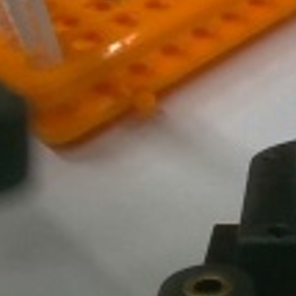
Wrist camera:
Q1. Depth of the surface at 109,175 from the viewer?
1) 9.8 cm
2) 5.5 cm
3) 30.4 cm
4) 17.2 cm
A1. 3) 30.4 cm

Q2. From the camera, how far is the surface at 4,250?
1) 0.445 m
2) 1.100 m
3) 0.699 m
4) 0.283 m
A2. 4) 0.283 m

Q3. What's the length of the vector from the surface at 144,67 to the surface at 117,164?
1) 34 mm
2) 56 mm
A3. 2) 56 mm

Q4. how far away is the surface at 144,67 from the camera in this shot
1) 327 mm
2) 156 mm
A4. 1) 327 mm

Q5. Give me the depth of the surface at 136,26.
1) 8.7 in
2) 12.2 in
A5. 2) 12.2 in

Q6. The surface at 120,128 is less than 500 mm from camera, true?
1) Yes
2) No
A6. 1) Yes

